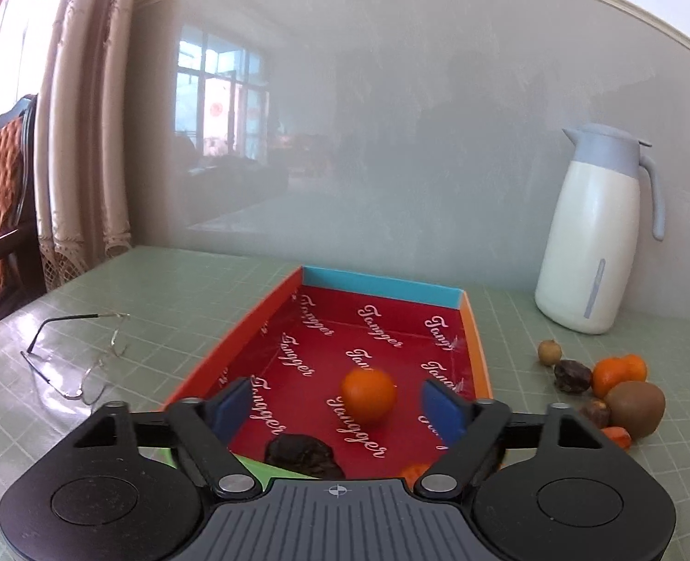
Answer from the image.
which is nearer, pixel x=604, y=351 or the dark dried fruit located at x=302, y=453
The dark dried fruit located at x=302, y=453
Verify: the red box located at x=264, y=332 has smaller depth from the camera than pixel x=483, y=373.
No
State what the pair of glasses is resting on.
The green tiled tabletop
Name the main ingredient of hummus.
Chickpeas
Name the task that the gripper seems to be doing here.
Sorting or moving fruit
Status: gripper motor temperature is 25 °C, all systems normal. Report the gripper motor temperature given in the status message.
The gripper motor temperature is 25 °C.
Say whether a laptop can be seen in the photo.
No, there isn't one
